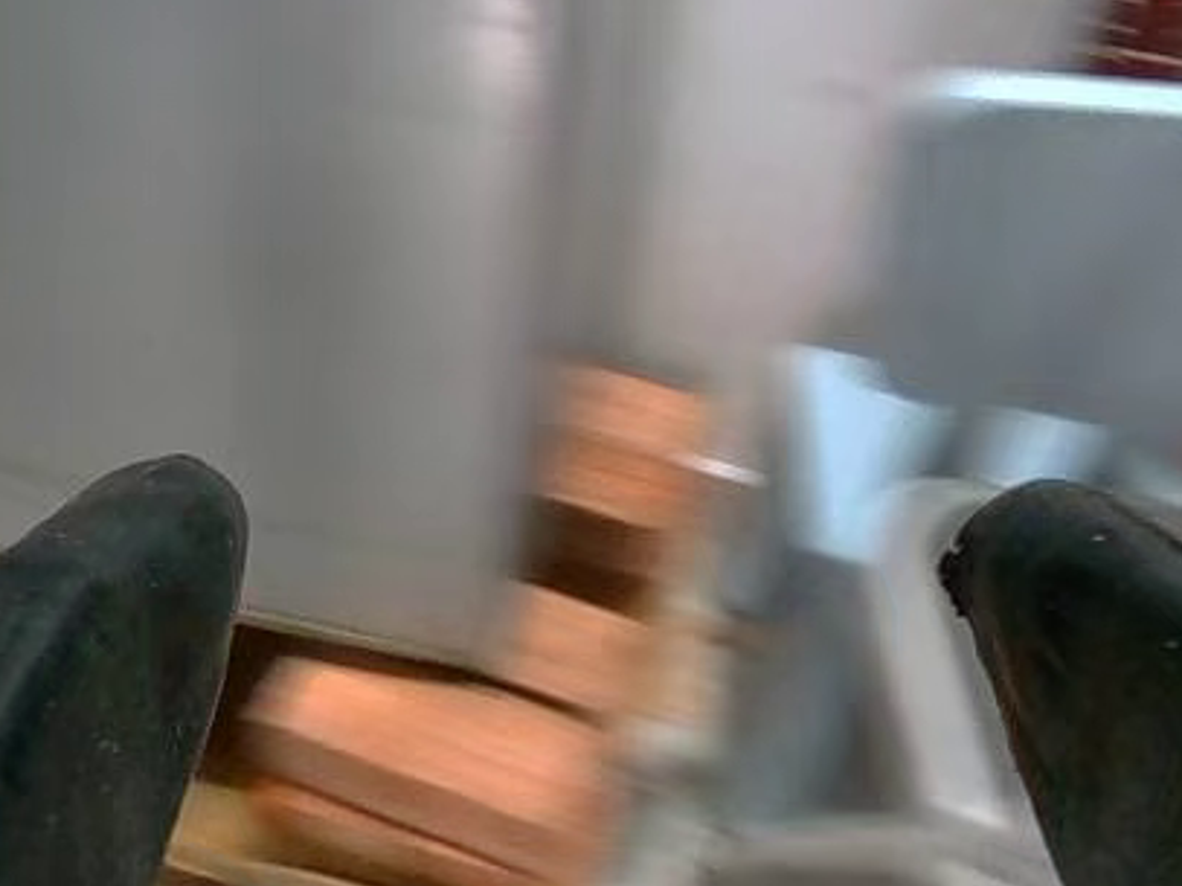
| length (the brick at column 492, row 774) | 243 mm. |
| the brick at column 492, row 774 - width | 102 mm. |
